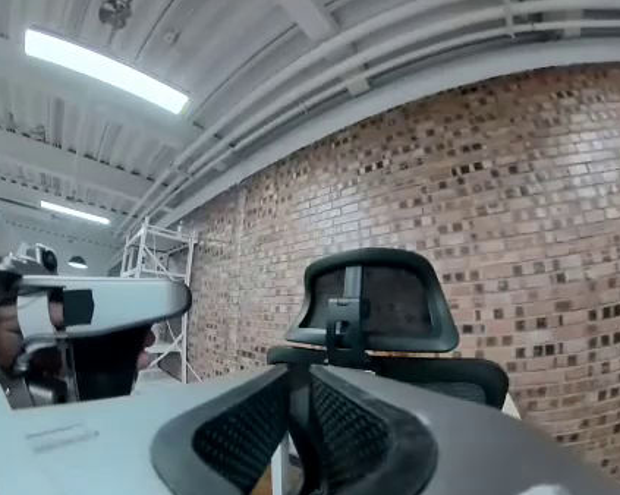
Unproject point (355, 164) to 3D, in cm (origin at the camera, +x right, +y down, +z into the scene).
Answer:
(30.5, -55.4, 142.5)

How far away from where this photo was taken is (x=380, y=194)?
4.197 ft

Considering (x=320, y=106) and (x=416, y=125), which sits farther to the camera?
(x=320, y=106)

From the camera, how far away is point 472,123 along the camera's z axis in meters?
1.021

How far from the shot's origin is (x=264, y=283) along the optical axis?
1.667m

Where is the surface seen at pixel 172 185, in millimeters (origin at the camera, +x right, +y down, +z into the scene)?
(-1748, -807, 2498)

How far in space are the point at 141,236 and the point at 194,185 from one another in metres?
1.123

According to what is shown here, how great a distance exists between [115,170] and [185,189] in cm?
121.7

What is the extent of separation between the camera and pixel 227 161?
2.346 m

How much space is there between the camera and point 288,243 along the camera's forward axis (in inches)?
63.63

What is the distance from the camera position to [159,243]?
251.6cm

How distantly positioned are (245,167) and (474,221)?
2042mm

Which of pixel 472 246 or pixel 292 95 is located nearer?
pixel 472 246

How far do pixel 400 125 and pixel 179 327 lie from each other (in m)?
2.958

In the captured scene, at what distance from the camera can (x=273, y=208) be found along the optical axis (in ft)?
5.903

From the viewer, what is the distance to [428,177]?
1128mm

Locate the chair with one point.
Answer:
(374, 298)

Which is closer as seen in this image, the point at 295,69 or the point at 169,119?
the point at 295,69
